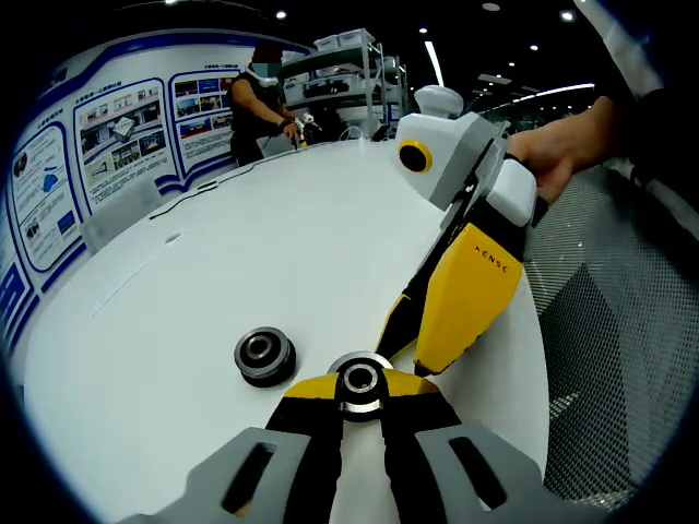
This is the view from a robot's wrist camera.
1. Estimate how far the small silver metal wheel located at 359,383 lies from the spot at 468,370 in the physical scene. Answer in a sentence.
Measured point to point, the spot at 468,370 and the small silver metal wheel located at 359,383 are 7.5 centimetres apart.
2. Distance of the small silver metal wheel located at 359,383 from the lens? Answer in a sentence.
The camera is separated from the small silver metal wheel located at 359,383 by 12.3 centimetres.
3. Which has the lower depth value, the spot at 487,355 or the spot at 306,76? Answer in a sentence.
Of the spot at 487,355 and the spot at 306,76, nearest the camera position is the spot at 487,355.
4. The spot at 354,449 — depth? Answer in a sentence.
Seen from the camera, the spot at 354,449 lies at a depth of 10.1 centimetres.
